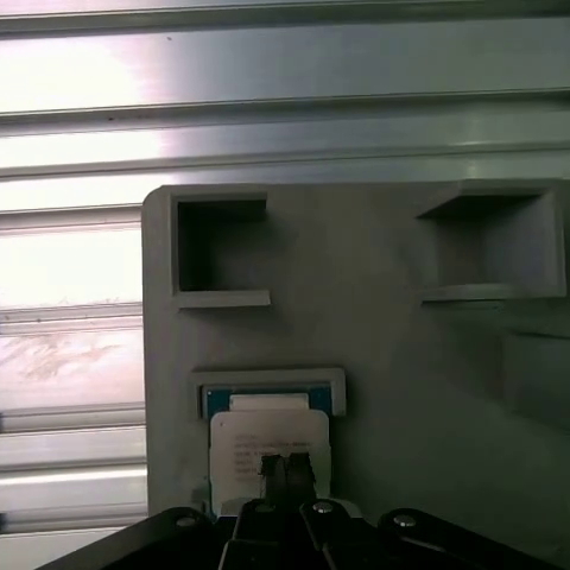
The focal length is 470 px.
Any idea how wide the grey fixture block near [495, 246] is? Answer in millimetres. 48 mm.
